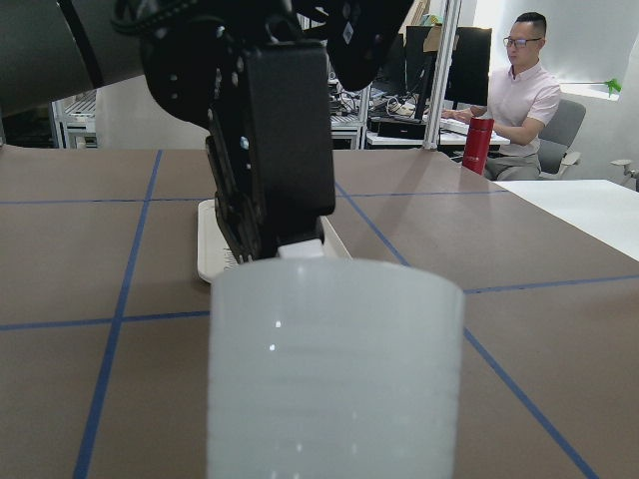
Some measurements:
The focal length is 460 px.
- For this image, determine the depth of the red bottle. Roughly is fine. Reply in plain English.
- Approximately 131 centimeters.
